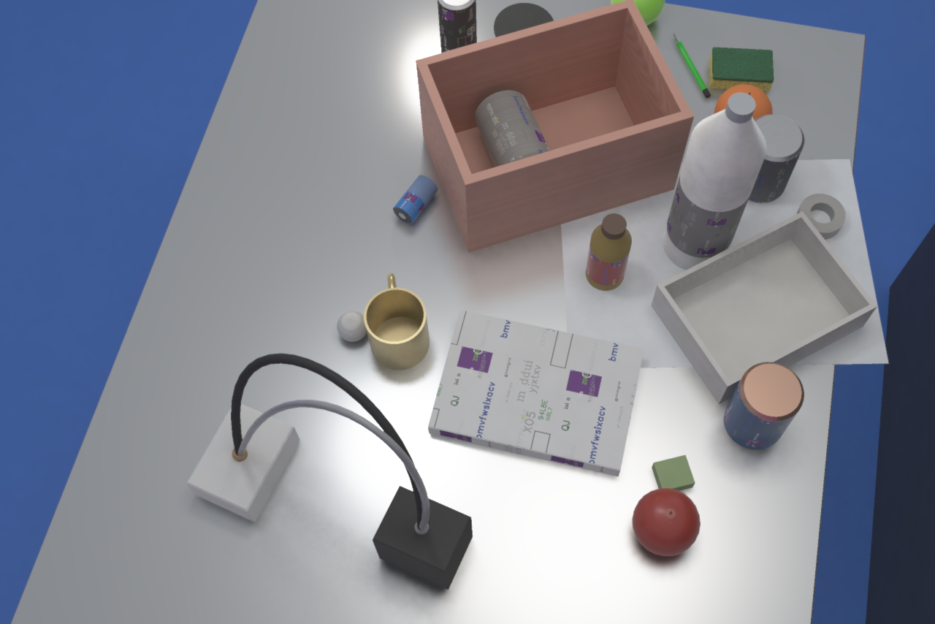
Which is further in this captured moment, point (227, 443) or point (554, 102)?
point (554, 102)

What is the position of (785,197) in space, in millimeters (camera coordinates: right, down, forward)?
(436, -157, 1523)

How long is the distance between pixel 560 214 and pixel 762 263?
0.28 meters

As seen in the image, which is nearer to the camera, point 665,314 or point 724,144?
point 724,144

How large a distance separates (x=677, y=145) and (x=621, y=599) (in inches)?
22.54

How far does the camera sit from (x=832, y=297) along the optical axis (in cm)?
145.2

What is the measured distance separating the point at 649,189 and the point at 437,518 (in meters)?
0.55

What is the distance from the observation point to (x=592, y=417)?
136.4cm

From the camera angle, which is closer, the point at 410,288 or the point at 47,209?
the point at 410,288

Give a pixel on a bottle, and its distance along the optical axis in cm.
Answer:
[714,183], 128.6 cm

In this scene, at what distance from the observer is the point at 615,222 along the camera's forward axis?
53.62 inches

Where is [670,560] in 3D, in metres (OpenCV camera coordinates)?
(0.239, 0.293, 1.311)

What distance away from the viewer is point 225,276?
1.49 meters

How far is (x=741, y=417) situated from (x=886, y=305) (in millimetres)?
1094

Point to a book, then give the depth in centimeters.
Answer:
(537, 392), 138.0 centimeters

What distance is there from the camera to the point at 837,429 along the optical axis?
2145 millimetres

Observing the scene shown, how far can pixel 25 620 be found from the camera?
1297 millimetres

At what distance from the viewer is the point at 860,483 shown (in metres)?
2.10

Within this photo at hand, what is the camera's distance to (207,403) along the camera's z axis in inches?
55.52
